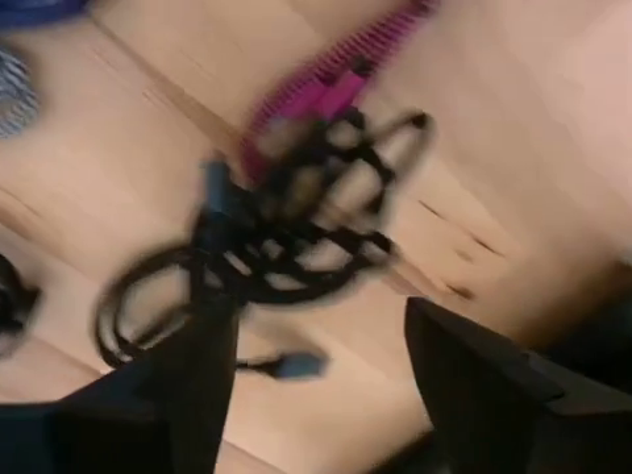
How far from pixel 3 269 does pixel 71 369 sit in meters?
0.06

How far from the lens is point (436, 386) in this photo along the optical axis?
0.09 meters

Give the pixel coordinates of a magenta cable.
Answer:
[328, 80]

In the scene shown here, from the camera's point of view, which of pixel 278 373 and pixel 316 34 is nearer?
pixel 316 34

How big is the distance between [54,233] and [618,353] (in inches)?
10.02

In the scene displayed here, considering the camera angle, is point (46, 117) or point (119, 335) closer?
point (46, 117)

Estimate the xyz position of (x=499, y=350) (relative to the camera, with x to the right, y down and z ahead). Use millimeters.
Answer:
(32, 20, 77)

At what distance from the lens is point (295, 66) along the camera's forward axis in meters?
0.15

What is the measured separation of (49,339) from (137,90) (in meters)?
0.13

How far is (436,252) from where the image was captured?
19.4 cm

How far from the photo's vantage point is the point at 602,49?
0.16 metres

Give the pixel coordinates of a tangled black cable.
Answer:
(290, 231)

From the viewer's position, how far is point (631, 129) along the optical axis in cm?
17.7

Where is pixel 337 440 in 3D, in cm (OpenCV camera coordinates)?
(1.2, 11.6, 24.5)

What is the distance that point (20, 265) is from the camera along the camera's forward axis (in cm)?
17.7

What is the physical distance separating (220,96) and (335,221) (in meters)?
0.07

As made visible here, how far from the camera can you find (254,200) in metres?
0.16

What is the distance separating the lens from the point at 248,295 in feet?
0.55

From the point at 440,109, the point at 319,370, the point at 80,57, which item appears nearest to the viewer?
the point at 80,57
